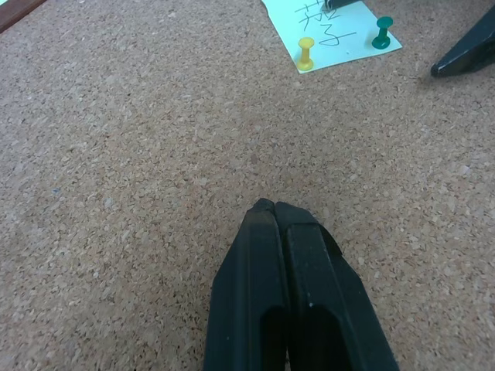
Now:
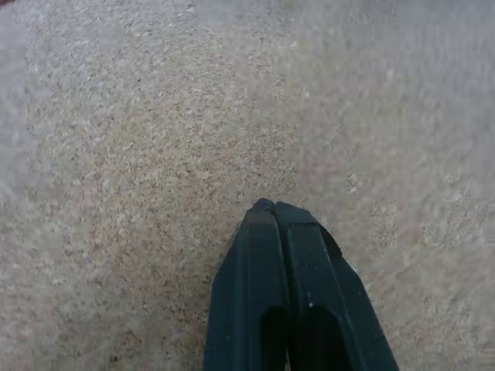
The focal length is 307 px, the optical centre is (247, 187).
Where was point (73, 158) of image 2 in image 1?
[74, 181]
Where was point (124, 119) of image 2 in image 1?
[119, 136]
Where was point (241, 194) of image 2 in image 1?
[240, 196]
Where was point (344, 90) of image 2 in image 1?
[335, 75]
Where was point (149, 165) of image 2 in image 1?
[147, 179]
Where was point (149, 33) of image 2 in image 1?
[134, 45]
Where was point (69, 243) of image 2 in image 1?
[79, 265]
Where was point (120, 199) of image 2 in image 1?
[123, 216]
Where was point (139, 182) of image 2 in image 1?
[139, 197]
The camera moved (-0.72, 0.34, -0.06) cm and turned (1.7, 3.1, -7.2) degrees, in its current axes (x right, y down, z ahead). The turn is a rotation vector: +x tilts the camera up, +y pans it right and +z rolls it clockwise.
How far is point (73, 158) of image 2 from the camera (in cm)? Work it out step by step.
Match in image 1: (74, 181)
Lens distortion: small
Corrected for the turn = (74, 181) rotated by (-1.7, -3.1, 7.2) degrees = (53, 167)
Shift in x = 53 - 73 = -20 px
Pixels from centre = 53 - 247 = -194 px
Depth = (focal length · move right - pixels from centre · move ahead) / shift = (307 · (-0.72) - (-194) · (-0.06)) / (-20) = (-221.04 - 11.64) / (-20) = -232.68 / (-20) = 11.6 cm
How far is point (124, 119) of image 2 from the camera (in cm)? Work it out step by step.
Match in image 1: (119, 136)
Lens distortion: small
Corrected for the turn = (119, 136) rotated by (-1.7, -3.1, 7.2) degrees = (107, 127)
Shift in x = 107 - 124 = -17 px
Pixels from centre = 107 - 247 = -140 px
Depth = (focal length · move right - pixels from centre · move ahead) / shift = (307 · (-0.72) - (-140) · (-0.06)) / (-17) = (-221.04 - 8.4) / (-17) = -229.44 / (-17) = 13.5 cm
